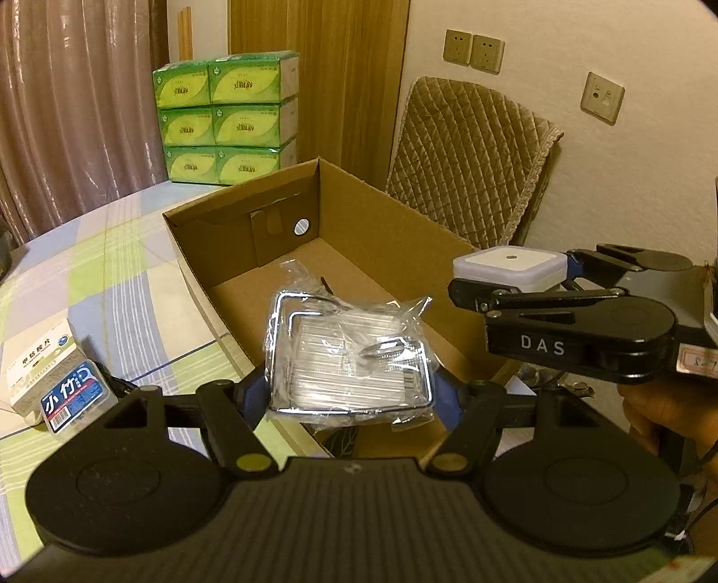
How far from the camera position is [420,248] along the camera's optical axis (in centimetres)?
34.7

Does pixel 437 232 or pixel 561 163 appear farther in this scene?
pixel 561 163

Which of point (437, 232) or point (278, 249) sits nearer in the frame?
point (437, 232)

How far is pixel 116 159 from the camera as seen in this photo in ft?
3.694

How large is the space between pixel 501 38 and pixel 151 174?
1459mm

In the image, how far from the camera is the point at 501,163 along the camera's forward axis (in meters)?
0.658

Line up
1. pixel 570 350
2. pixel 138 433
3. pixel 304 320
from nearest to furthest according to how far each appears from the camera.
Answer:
pixel 138 433 < pixel 570 350 < pixel 304 320

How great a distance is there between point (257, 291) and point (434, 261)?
0.220 m

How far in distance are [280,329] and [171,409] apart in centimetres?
6.4

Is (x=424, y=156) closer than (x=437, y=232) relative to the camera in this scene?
No

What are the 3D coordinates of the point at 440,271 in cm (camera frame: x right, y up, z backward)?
(9.0, 1.5, -33.7)

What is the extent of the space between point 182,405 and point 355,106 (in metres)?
0.900

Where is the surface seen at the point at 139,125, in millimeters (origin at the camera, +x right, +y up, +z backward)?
(-916, 688, -1100)

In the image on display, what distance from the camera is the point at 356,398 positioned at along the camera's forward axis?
0.425ft

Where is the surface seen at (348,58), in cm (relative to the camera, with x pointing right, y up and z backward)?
(-1.2, 57.3, -70.3)

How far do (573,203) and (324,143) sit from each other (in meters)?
0.639

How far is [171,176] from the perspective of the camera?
0.598 m

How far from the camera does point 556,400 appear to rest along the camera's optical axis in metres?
0.080

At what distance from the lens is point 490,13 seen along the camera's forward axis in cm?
53.8

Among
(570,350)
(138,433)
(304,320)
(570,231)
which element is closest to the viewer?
(138,433)

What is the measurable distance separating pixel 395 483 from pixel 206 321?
0.366 m

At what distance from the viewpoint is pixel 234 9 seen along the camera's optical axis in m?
0.467

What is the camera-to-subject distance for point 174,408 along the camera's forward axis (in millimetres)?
84
